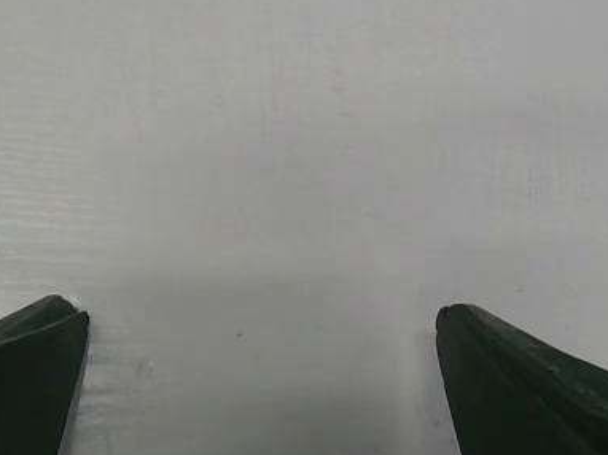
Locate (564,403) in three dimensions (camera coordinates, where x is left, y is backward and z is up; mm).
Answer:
(-36, -89, -25)

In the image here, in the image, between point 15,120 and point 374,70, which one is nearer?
point 15,120

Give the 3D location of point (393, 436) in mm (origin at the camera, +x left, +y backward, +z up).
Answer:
(-23, -159, -53)

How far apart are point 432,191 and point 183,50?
8.3cm

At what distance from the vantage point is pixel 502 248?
7.29 inches

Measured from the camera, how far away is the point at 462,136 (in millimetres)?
195

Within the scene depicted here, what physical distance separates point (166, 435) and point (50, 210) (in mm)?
63

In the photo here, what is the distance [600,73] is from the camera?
0.713 feet

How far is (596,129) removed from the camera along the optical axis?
209 mm

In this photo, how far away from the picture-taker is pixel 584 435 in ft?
0.27

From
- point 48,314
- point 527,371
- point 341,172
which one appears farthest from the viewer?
point 341,172

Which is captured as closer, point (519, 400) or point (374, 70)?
point (519, 400)

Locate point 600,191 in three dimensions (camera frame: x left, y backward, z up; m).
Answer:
(-0.093, -0.201, 0.011)

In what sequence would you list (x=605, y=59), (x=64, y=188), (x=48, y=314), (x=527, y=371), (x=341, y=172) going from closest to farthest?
(x=527, y=371) → (x=48, y=314) → (x=64, y=188) → (x=341, y=172) → (x=605, y=59)

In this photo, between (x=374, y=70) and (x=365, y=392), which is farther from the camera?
(x=374, y=70)

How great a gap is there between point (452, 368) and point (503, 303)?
0.05m

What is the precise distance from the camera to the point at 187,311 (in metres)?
0.16

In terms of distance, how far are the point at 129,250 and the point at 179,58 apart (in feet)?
0.19

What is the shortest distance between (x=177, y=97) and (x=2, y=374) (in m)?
0.10

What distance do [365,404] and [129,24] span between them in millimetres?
124

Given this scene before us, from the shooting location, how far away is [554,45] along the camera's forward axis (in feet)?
0.71

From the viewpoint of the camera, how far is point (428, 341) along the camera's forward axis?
0.17 meters

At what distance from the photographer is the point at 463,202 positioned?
0.19m
